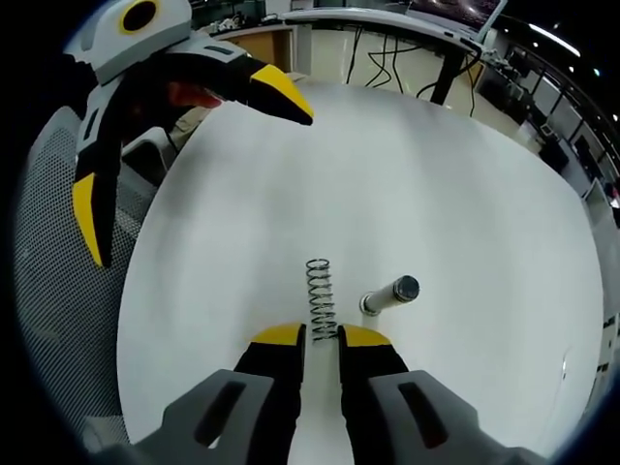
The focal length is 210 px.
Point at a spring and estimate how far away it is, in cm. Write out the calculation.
Location: (318, 288)
Opposite edges: (308, 300), (332, 298)
Apparent span = sqrt((332 - 308)^2 + (300 - 298)^2) = 24 px
Real span: about 1.6 cm
Depth = focal length * real span / apparent span = 210 * 1.6 / 24 = 14.0 cm
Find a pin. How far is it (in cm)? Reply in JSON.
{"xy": [389, 294], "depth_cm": 9.0}
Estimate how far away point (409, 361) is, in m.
0.115
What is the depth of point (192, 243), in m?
0.149
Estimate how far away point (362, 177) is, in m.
0.182
